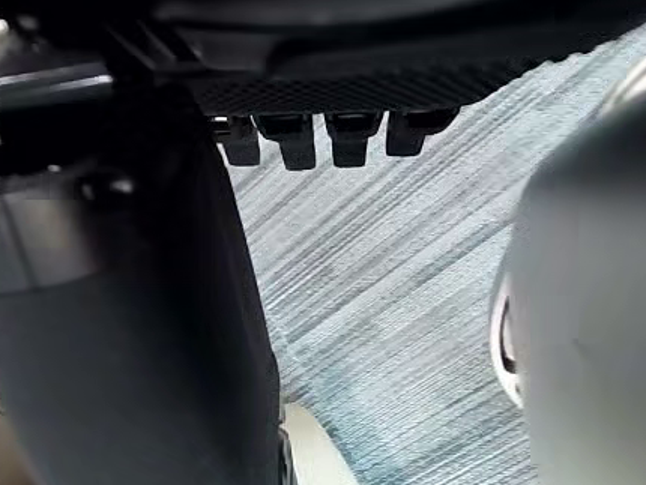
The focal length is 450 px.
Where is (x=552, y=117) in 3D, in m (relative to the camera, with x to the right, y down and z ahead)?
(0.283, -0.155, 0.569)

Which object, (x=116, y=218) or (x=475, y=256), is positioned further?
(x=475, y=256)

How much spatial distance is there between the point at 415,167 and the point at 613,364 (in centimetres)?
57.5

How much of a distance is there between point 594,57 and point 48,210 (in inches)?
26.16

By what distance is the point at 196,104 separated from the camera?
0.06 meters

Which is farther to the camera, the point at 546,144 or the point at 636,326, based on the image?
the point at 546,144

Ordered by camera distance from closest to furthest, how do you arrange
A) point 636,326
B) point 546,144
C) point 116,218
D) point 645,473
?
point 116,218
point 636,326
point 645,473
point 546,144

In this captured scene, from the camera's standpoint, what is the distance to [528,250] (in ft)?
0.28

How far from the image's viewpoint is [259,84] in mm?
63

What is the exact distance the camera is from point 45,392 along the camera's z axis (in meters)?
0.05

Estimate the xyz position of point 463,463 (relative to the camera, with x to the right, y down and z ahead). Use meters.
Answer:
(0.176, 0.276, 0.584)

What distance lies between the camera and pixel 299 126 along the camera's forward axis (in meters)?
0.12

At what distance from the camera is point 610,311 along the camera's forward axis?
7.1cm

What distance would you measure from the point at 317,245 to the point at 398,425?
268mm

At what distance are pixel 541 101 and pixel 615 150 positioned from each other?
1.878 ft

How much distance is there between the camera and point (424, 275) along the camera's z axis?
61.2cm

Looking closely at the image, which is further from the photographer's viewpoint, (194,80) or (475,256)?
(475,256)

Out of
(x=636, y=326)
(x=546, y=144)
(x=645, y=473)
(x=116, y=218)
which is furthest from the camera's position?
(x=546, y=144)

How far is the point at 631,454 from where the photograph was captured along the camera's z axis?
93 mm

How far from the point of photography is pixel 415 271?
0.62 metres

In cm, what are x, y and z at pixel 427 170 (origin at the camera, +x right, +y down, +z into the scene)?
(14.2, -9.9, 61.9)

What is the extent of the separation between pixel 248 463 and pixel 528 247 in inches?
2.40
